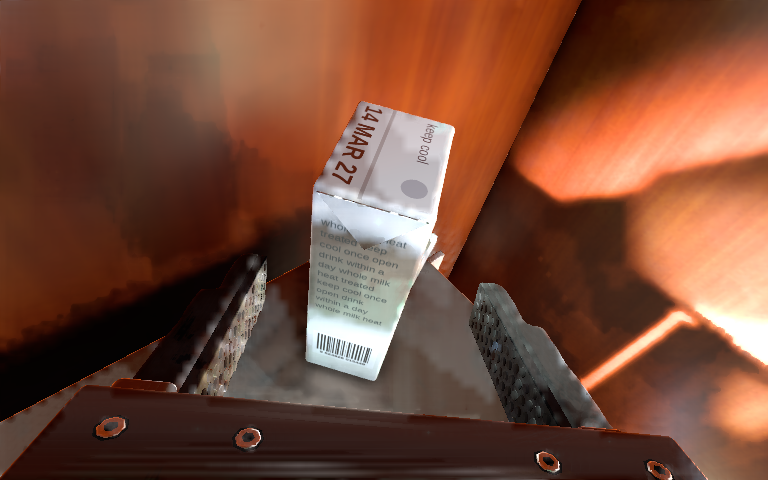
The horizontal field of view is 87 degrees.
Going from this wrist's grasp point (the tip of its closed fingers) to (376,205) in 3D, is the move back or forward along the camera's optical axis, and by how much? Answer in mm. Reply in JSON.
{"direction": "back", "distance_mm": 41}

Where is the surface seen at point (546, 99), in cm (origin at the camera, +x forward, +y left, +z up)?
(43.2, -17.2, 14.8)

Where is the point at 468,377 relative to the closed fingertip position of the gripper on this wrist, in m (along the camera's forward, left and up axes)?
(0.061, -0.051, -0.055)

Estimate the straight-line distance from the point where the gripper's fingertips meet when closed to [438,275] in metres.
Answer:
0.111

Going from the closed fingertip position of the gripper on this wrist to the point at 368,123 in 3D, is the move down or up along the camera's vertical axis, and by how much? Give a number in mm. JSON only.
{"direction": "up", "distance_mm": 62}

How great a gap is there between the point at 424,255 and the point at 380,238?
1.06 inches

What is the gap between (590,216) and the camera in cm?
44.9

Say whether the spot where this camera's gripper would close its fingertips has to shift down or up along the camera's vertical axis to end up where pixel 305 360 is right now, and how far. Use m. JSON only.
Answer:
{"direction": "down", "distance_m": 0.043}

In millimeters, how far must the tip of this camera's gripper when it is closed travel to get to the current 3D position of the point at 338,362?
62

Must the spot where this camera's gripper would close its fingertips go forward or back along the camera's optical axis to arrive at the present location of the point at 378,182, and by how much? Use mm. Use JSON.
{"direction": "back", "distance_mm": 37}

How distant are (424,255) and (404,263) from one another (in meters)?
0.015

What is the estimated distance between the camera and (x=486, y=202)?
555mm

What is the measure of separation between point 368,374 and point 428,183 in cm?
11.8

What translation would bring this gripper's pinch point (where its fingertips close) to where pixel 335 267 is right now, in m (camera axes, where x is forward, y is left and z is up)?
(-0.015, 0.013, 0.010)

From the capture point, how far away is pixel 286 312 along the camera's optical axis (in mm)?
232

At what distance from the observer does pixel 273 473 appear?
0.060 meters

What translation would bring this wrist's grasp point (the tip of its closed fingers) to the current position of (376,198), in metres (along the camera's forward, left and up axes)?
(-0.041, -0.002, 0.033)

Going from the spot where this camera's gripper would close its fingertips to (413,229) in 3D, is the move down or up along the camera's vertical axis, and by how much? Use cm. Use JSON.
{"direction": "up", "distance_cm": 2.3}

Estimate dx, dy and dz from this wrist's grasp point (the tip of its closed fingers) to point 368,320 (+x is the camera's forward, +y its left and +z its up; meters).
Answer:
(0.006, 0.002, -0.013)

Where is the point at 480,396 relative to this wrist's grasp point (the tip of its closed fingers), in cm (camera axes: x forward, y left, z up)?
(5.5, -5.6, -6.3)
